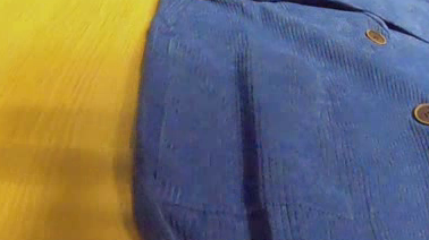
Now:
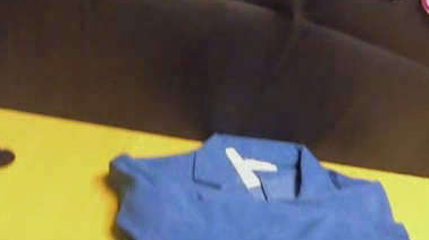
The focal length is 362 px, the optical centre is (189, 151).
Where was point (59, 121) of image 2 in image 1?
out of view
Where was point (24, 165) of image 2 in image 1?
out of view
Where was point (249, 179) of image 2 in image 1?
out of view
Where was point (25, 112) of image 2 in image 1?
out of view
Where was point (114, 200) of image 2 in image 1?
out of view
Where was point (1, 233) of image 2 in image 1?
out of view
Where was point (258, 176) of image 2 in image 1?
out of view
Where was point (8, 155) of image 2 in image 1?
out of view
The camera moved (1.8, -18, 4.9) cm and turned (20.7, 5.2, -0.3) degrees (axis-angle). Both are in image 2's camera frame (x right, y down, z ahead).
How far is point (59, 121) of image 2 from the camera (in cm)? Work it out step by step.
Same point in image 1: out of view, so can't triangulate
Depth ≈ 53.8 cm
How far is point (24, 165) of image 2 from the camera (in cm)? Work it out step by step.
Same point in image 1: out of view, so can't triangulate
Depth ≈ 43.6 cm
